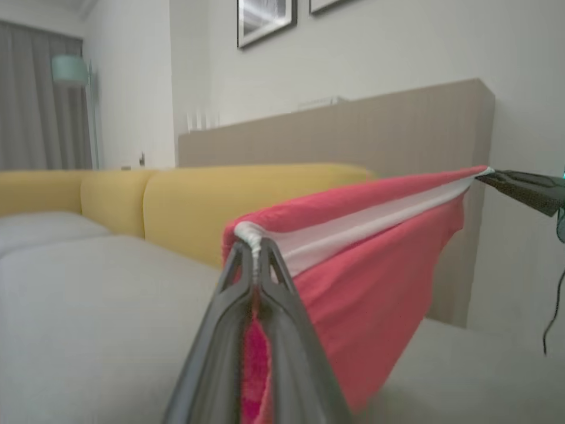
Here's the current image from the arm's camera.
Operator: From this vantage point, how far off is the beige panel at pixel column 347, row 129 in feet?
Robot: From the viewpoint of this photo, the beige panel at pixel column 347, row 129 is 3 ft away.
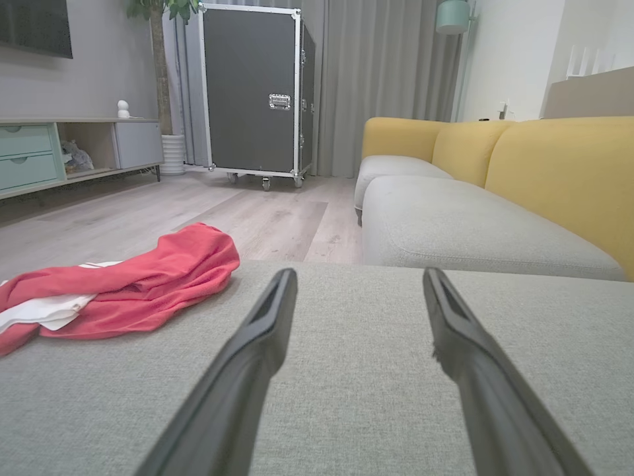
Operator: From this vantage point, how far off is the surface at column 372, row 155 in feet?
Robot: From the viewpoint of this photo, the surface at column 372, row 155 is 9 ft away.
